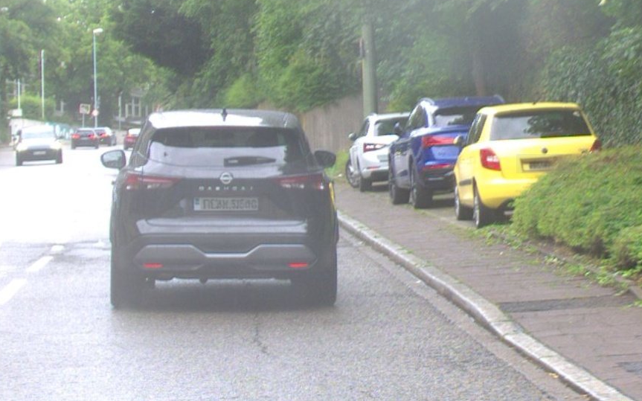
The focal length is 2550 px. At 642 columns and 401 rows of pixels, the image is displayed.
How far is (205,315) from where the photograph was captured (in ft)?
66.1

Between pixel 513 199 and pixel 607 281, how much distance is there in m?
9.06

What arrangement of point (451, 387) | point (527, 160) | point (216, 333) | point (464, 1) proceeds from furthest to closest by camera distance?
point (464, 1) → point (527, 160) → point (216, 333) → point (451, 387)

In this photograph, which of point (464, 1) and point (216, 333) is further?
point (464, 1)

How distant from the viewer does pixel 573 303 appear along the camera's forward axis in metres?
20.1

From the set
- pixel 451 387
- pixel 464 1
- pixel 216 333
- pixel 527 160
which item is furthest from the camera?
pixel 464 1

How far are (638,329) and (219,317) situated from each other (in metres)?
3.53

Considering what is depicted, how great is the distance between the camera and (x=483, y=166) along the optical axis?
1280 inches

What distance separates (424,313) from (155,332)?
2.59 m

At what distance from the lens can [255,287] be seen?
19.7 metres

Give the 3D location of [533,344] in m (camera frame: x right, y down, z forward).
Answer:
(1.47, 0.99, 17.62)

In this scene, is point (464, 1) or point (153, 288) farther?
point (464, 1)

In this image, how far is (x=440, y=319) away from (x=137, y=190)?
2.57m

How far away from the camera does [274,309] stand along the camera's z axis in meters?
21.1

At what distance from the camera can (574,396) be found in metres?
14.6

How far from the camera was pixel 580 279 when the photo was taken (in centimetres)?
2214

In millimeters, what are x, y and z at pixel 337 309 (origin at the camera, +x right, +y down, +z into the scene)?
(128, 839, 19676)

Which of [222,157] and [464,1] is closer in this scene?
[222,157]

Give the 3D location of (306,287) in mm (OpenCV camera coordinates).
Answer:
(-117, 675, 19986)

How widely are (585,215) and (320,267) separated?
498 centimetres

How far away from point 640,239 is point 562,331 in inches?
134

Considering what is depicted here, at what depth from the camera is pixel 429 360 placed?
54.4ft

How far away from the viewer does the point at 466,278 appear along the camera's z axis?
23.4 meters
